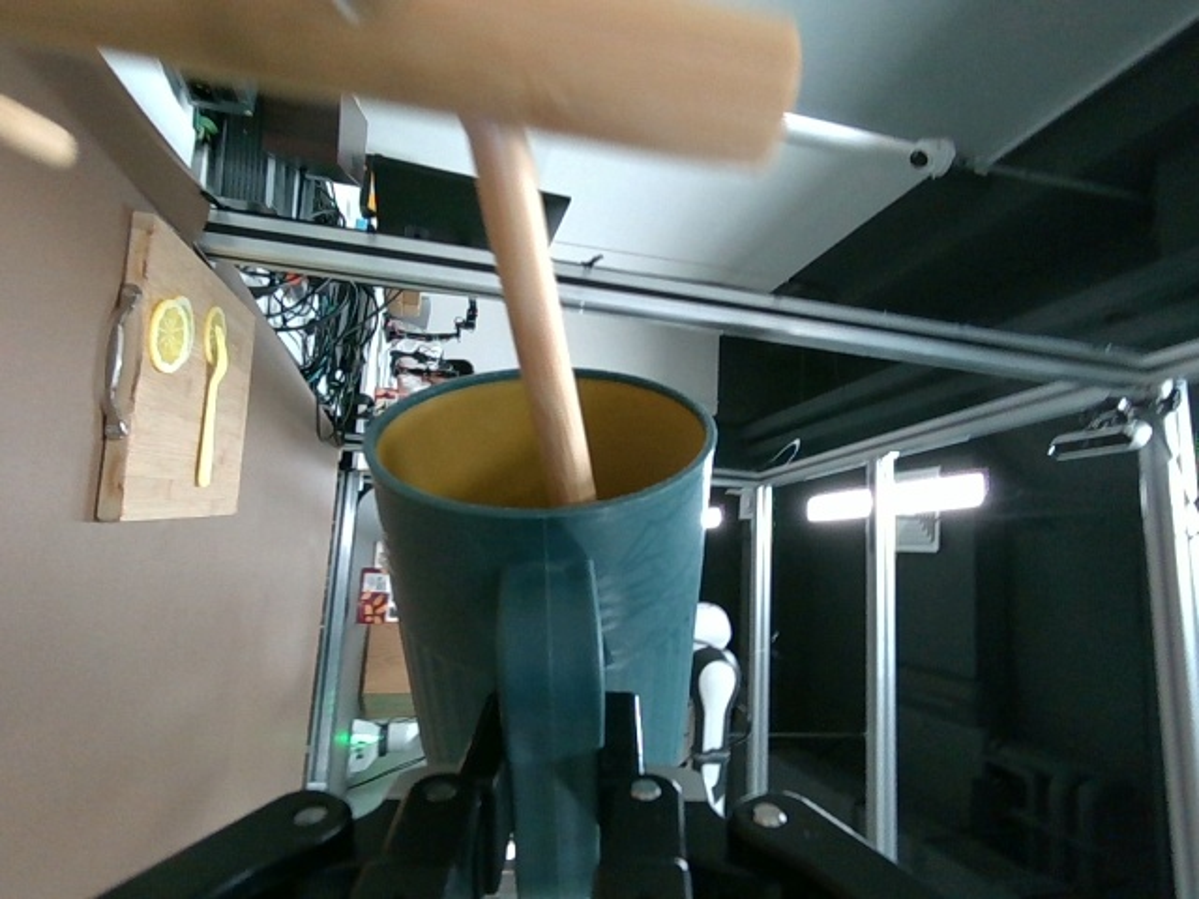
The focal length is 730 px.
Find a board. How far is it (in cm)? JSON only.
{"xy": [147, 467], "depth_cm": 57.6}
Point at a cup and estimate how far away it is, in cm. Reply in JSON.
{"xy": [544, 607], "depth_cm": 12.8}
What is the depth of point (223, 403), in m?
0.76
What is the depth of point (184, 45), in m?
0.11
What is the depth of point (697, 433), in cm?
17.7
